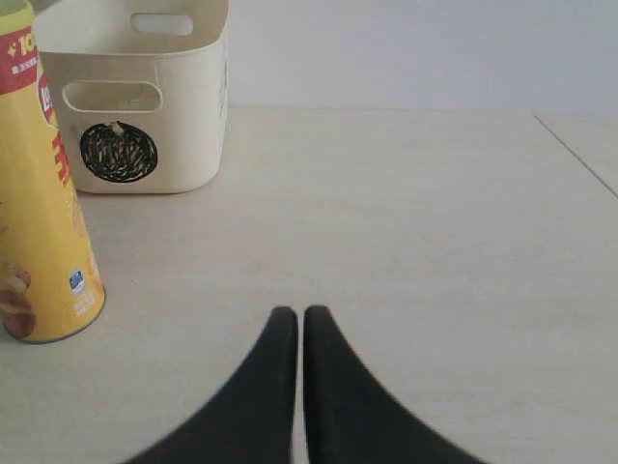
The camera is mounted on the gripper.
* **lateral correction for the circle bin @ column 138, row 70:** left
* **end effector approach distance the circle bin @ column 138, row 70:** 0.306 metres
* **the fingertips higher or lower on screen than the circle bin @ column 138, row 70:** lower
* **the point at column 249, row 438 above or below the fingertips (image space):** below
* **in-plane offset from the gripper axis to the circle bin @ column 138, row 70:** left: 0.134 metres / up: 0.044 metres
